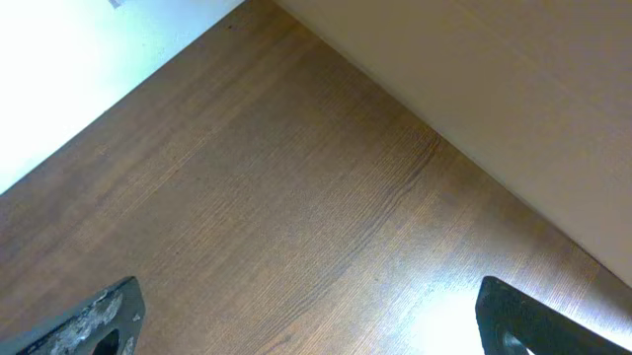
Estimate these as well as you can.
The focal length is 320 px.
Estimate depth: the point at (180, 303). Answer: 416mm
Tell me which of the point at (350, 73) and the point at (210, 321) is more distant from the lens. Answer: The point at (350, 73)
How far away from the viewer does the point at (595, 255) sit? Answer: 466mm
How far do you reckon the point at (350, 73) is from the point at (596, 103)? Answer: 325mm
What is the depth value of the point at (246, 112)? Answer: 499mm
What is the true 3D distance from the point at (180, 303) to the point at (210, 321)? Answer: 47mm
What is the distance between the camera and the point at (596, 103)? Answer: 309mm
